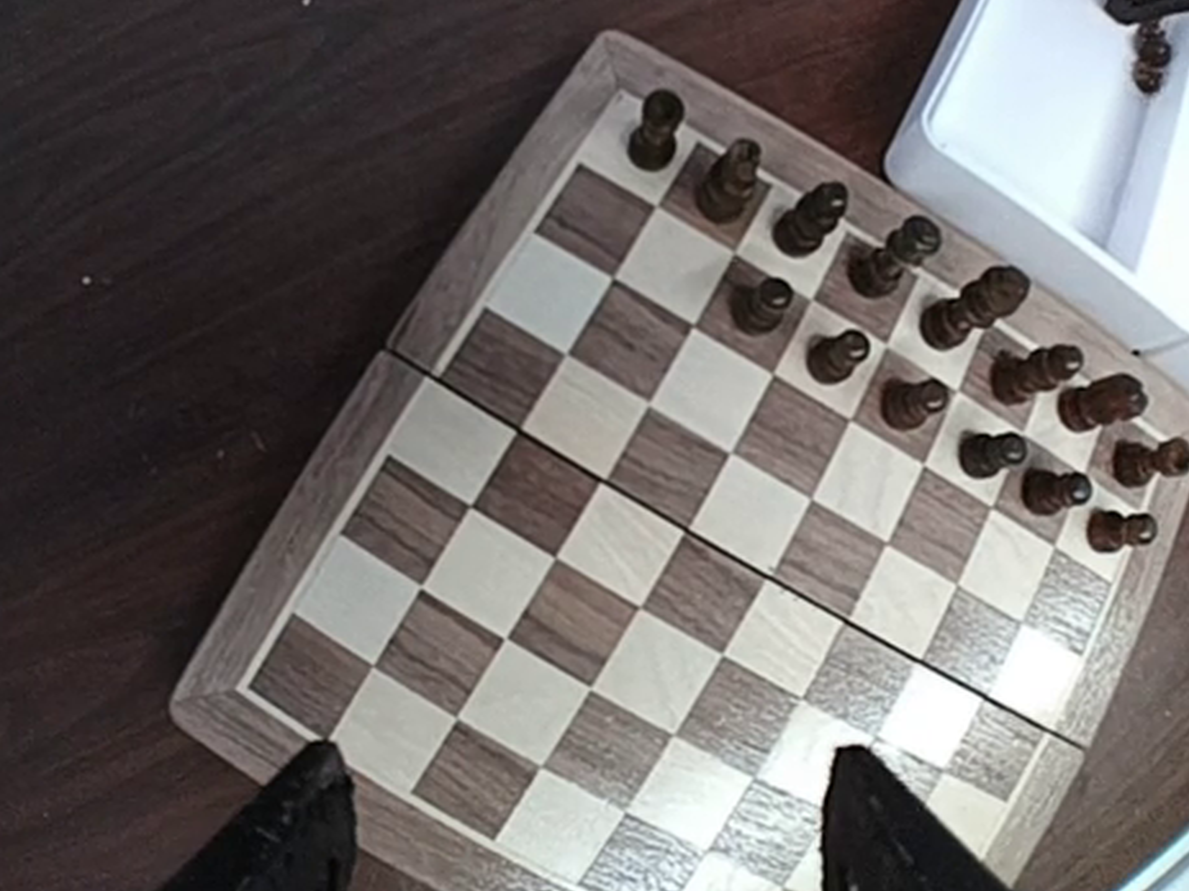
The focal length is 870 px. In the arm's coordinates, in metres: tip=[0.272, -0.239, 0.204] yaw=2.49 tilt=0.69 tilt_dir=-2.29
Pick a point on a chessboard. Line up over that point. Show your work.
Chessboard: pixel (594, 573)
Going straight down, the gripper lands at: (557, 657)
Gap right in the image ≈ 0.011 m
Gap up in the image ≈ 0.026 m
Image right, in the arm's axes = (cos(yaw), sin(yaw)) = (cos(2.49), sin(2.49)) = (-0.795, 0.606)
Image up, in the arm's axes = (-sin(yaw), cos(yaw)) = (-0.606, -0.795)
Move = gap right · image right + gap up · image up = 0.011 · (-0.795, 0.606) + 0.026 · (-0.606, -0.795) = (-0.025, -0.014) m
Goal = tip + move = (0.272, -0.239) + (-0.025, -0.014) = (0.247, -0.253) m
Distance to move = √((-0.025)² + (-0.014)²) = 0.029 m
Lined up already (within 0.02 m)? 0.029 ≥ 0.02, so no
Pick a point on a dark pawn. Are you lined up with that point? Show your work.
Dark pawn: pixel (650, 145)
Going straight down, the gripper lands at: (557, 657)
Gap right in the image ≈ 0.028 m
Gap up in the image ≈ 0.164 m
Image right, in the arm's axes = (cos(yaw), sin(yaw)) = (cos(2.49), sin(2.49)) = (-0.795, 0.606)
Image up, in the arm's axes = (-sin(yaw), cos(yaw)) = (-0.606, -0.795)
Move = gap right · image right + gap up · image up = 0.028 · (-0.795, 0.606) + 0.164 · (-0.606, -0.795) = (-0.122, -0.113) m
Goal = tip + move = (0.272, -0.239) + (-0.122, -0.113) = (0.150, -0.352) m
Distance to move = √((-0.122)² + (-0.113)²) = 0.166 m
Lined up (within 0.02 m)? 0.166 ≥ 0.02, so no
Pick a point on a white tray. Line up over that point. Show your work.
White tray: pixel (1149, 204)
Going straight down, the gripper lands at: (557, 657)
Gap right in the image ≈ 0.253 m
Gap up in the image ≈ 0.171 m
Image right, in the arm's axes = (cos(yaw), sin(yaw)) = (cos(2.49), sin(2.49)) = (-0.795, 0.606)
Image up, in the arm's axes = (-sin(yaw), cos(yaw)) = (-0.606, -0.795)
Move = gap right · image right + gap up · image up = 0.253 · (-0.795, 0.606) + 0.171 · (-0.606, -0.795) = (-0.305, 0.017) m
Goal = tip + move = (0.272, -0.239) + (-0.305, 0.017) = (-0.033, -0.222) m
Distance to move = √((-0.305)² + 0.017²) = 0.305 m
Lined up already (within 0.02 m)? 0.305 ≥ 0.02, so no
